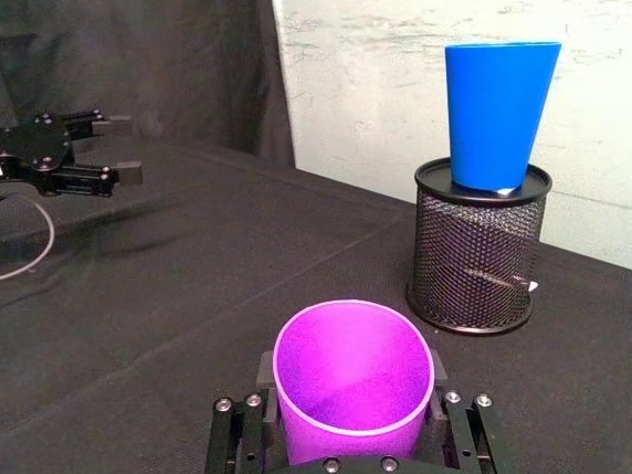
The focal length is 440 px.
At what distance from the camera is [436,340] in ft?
0.95

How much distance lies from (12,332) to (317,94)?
0.79 metres

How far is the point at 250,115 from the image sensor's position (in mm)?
1002

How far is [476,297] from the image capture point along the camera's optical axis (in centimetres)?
28.2

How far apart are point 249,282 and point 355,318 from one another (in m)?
0.22

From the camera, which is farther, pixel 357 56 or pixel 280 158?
pixel 280 158

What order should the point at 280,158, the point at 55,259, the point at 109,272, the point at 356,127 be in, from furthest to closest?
the point at 280,158
the point at 356,127
the point at 55,259
the point at 109,272

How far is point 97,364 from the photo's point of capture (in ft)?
0.94

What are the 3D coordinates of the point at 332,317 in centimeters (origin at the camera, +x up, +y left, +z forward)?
(-3.0, -0.6, 16.2)

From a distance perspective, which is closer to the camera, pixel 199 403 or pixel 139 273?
pixel 199 403

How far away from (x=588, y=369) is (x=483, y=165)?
0.14 m

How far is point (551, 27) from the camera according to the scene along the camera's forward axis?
0.57m

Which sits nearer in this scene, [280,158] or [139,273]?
[139,273]

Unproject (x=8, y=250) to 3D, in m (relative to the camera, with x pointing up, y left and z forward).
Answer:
(-0.013, 0.311, 0.437)

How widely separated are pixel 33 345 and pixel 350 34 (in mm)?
760

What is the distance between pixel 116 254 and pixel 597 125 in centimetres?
61.1

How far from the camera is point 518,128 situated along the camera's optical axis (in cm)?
24.3

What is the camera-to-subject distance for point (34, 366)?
286 millimetres

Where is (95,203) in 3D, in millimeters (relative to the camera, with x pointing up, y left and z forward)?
(42, 281, 552)

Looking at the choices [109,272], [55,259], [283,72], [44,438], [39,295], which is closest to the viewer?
[44,438]

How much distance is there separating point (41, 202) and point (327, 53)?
2.027ft

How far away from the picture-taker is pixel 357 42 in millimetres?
834

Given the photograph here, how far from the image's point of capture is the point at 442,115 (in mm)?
747
